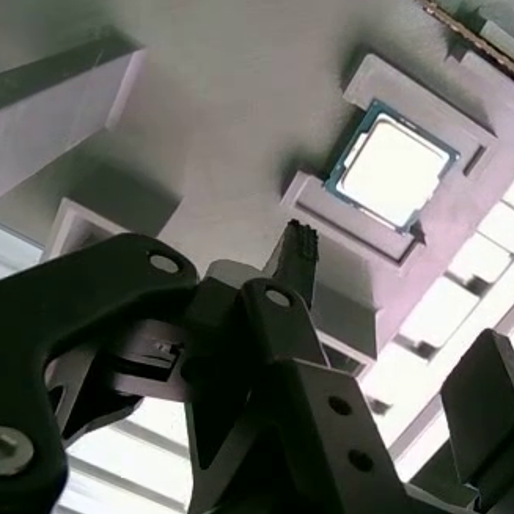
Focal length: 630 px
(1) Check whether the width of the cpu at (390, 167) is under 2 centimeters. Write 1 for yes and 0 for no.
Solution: 0
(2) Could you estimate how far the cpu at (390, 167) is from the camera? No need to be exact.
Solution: 23 centimeters.
